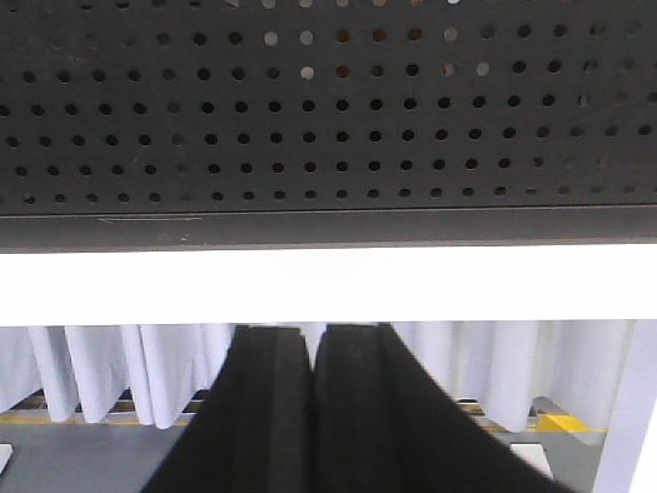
Query: Which sits in front relative to the camera, the point at [289, 429] or the point at [645, 448]?
Result: the point at [289, 429]
Query: Which sits in front relative to the camera, the point at [85, 424] or the point at [101, 158]?
Result: the point at [101, 158]
Query: Which sits in front relative to the camera, the point at [349, 436] or the point at [577, 169]?
Result: the point at [349, 436]
Query: Compute the depth of the point at [351, 65] in camera coordinates. A rough figure will do.
Result: approx. 280 millimetres
Query: Say how far the point at [85, 424] is from the point at [289, 429]. A rough figure will do.
Result: approx. 1406 millimetres
Query: Distance from the point at [101, 158] to the point at [645, 448]? A rough figure will do.
Result: approx. 711 millimetres
Query: If you measured straight from the point at [351, 65] to the point at [349, 436] with a ruler, what would you get? A rough figure will do.
Result: approx. 226 millimetres
